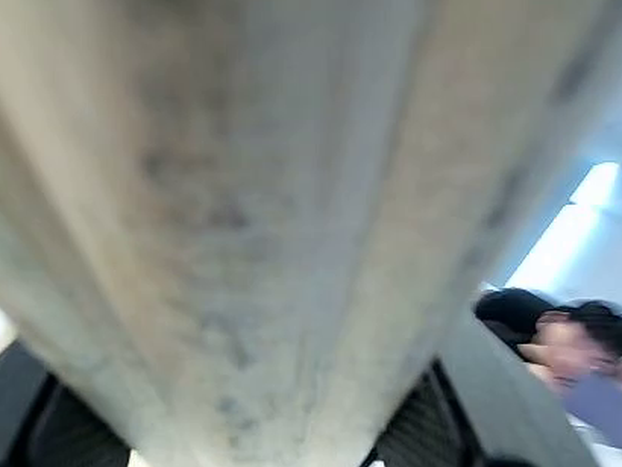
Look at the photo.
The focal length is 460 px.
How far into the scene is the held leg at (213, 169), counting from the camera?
3.8cm.

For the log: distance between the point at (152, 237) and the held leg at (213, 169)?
1.0cm.

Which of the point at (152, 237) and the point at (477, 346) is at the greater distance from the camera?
The point at (477, 346).

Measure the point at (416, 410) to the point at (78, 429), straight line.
4.8cm.

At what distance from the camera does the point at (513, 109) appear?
3.9cm.

